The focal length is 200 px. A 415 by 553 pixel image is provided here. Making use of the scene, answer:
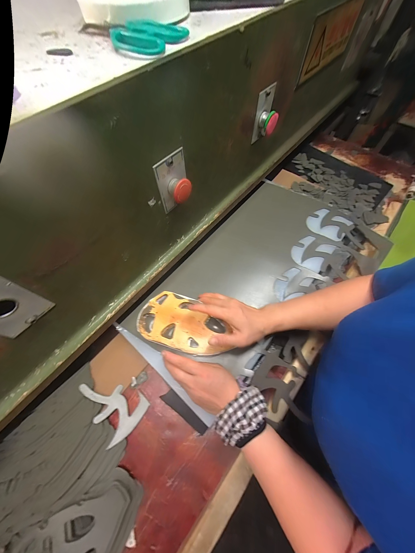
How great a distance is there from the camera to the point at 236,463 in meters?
0.331

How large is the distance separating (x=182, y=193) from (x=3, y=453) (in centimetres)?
52.5

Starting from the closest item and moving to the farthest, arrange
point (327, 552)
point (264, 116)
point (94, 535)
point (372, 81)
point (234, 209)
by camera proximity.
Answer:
point (327, 552) < point (94, 535) < point (264, 116) < point (234, 209) < point (372, 81)

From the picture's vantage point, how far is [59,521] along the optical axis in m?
0.292

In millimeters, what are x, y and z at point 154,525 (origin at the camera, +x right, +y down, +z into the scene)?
(-86, 401, 318)

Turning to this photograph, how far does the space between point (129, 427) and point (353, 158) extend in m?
1.032

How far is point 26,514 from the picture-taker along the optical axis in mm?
310

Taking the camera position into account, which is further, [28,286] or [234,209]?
[234,209]

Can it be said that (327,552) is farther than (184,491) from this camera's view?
No

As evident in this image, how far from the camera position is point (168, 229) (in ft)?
1.277

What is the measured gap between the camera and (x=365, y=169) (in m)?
0.686

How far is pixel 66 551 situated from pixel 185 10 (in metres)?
0.786

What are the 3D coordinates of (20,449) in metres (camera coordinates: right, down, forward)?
(-0.316, 0.293, 0.333)

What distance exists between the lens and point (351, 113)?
89.0cm

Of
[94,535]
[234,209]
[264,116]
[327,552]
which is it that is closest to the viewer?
[327,552]

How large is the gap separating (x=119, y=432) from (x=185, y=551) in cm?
19.0

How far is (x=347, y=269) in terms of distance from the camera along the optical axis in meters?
0.520

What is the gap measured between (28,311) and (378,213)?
83.9 centimetres

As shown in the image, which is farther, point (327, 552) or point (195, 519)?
point (195, 519)

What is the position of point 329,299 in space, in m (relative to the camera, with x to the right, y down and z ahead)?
(0.216, 0.040, 0.350)

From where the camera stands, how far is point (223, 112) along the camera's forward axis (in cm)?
32.8

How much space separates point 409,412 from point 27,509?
538 millimetres

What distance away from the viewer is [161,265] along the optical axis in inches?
16.52
